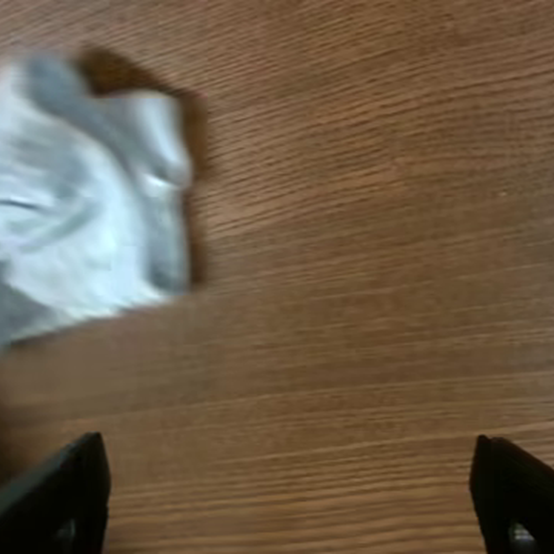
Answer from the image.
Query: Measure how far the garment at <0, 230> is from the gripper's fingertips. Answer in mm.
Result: Around 230 mm, I'd say.
